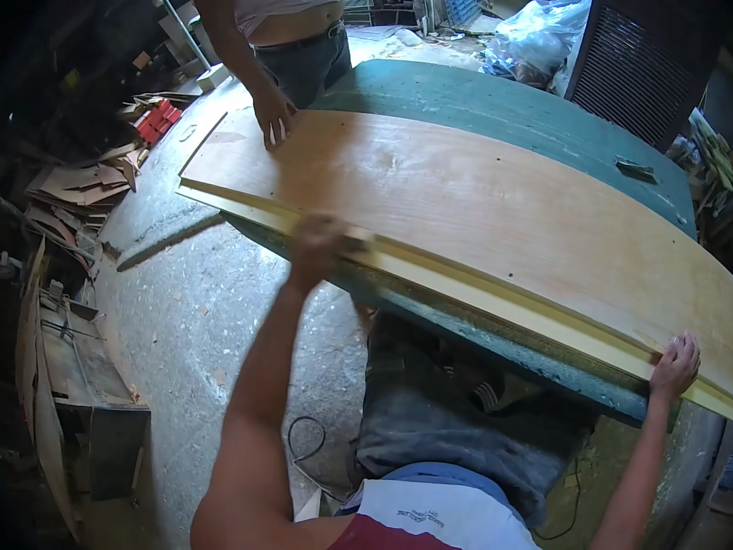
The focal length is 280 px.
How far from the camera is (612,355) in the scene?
331 mm

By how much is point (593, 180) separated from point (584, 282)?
10.01 inches

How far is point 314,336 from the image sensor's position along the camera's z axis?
1.191 m

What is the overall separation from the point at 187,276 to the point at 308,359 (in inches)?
42.24

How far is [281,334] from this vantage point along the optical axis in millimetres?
424

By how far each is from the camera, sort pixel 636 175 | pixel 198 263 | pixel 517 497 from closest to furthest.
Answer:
pixel 517 497 < pixel 636 175 < pixel 198 263

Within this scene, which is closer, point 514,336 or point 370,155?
point 514,336

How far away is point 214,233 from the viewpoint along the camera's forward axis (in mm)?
1615

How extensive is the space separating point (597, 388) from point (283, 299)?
571 mm

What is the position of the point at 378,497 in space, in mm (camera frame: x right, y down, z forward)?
(8, 238, 233)

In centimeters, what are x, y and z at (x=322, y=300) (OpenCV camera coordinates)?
(-19.6, 11.1, 124.8)

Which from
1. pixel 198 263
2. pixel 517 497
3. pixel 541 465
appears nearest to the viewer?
pixel 517 497

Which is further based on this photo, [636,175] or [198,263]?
[198,263]

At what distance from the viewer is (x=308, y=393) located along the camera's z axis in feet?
3.652

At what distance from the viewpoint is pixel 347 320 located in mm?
1191

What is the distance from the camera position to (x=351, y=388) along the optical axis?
1.087m

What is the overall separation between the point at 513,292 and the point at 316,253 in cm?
33.3

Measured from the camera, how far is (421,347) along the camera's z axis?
566mm

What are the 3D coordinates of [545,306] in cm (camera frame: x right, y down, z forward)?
(28.3, 4.8, 38.0)

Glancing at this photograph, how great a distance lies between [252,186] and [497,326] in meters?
0.618

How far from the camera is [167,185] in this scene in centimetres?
194.4

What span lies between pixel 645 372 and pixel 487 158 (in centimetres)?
51.9

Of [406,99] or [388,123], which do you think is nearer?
[388,123]
